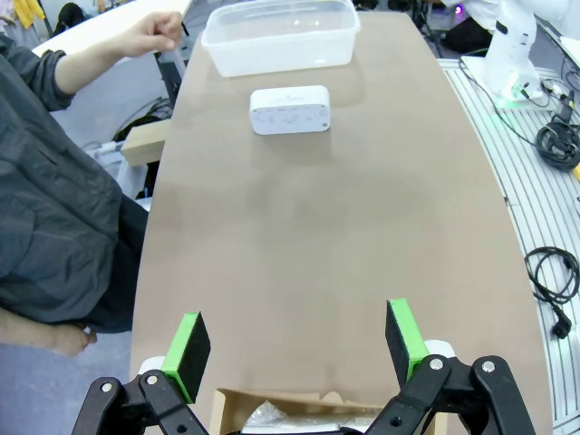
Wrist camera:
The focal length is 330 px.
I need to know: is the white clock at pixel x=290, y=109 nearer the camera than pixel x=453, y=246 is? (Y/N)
N.

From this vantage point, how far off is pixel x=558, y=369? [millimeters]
Depth: 433 millimeters.

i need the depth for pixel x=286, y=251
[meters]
That's 0.469 meters.

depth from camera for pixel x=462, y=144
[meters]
Estimated at 0.530 meters.

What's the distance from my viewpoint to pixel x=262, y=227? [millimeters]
Approximately 492 millimeters.

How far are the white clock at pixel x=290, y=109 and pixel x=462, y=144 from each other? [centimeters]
It's about 31.4 centimeters.

